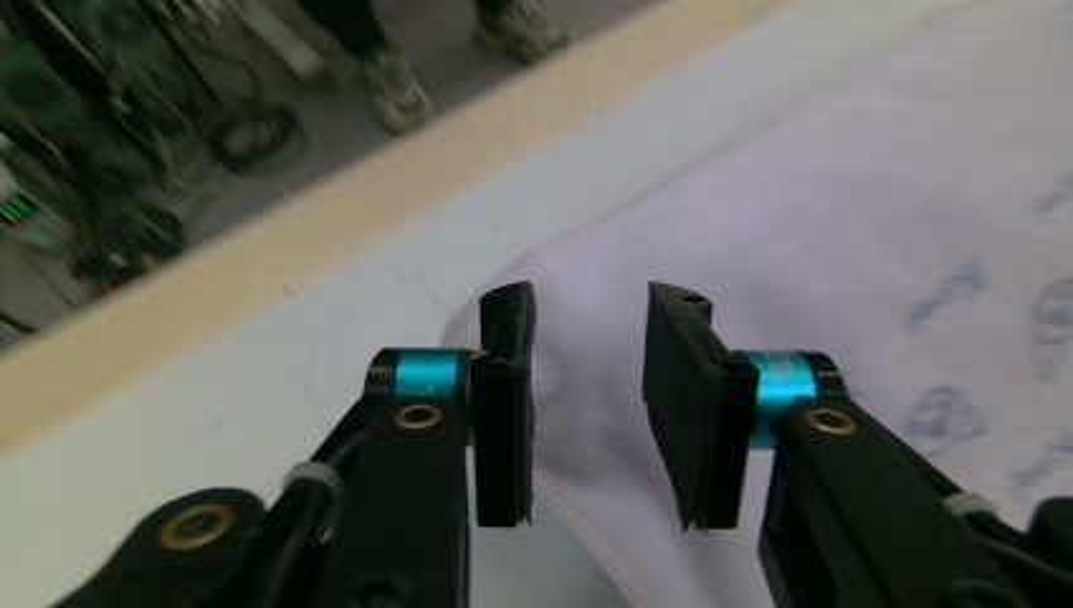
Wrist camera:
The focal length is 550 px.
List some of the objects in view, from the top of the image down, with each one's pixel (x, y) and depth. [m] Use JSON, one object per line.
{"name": "beige sneaker", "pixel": [522, 31], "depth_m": 1.278}
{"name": "beige sneaker", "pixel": [401, 105], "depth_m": 1.254}
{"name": "white cloth", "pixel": [909, 224], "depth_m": 0.259}

